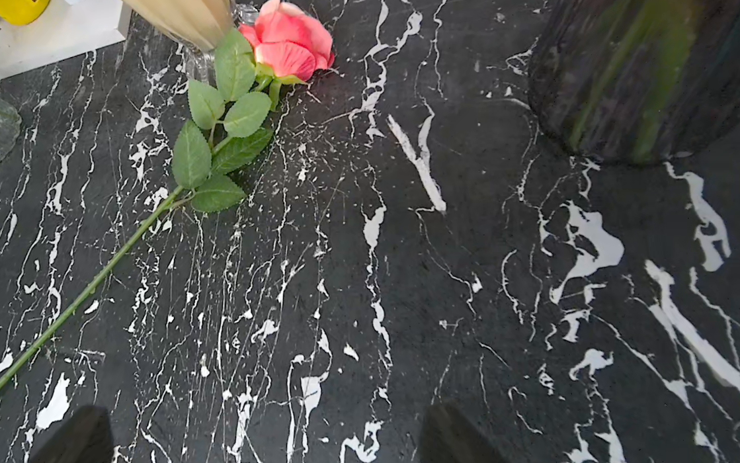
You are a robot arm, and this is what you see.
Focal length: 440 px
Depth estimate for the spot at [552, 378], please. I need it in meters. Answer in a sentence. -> It's roughly 0.282 m from the lens.
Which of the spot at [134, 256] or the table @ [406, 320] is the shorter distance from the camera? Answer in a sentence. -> The table @ [406, 320] is nearer.
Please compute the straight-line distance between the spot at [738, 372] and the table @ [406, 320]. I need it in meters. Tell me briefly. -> Roughly 0.155 m.
